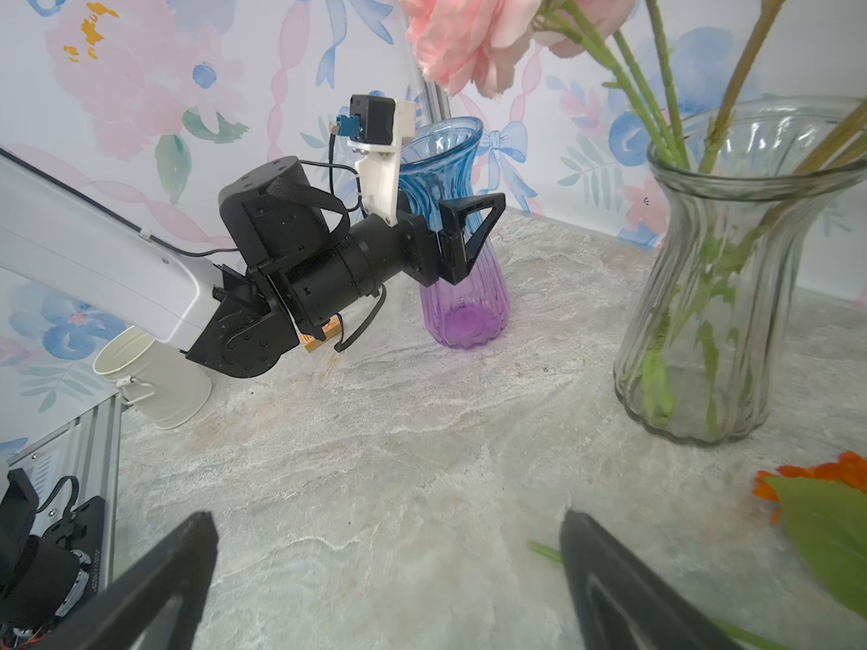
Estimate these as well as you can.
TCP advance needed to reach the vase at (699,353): 17 centimetres
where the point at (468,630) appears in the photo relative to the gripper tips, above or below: below
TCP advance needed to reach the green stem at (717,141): 18 centimetres
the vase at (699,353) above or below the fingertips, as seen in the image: above
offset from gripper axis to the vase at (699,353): right: 22 centimetres, down: 5 centimetres
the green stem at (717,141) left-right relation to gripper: right
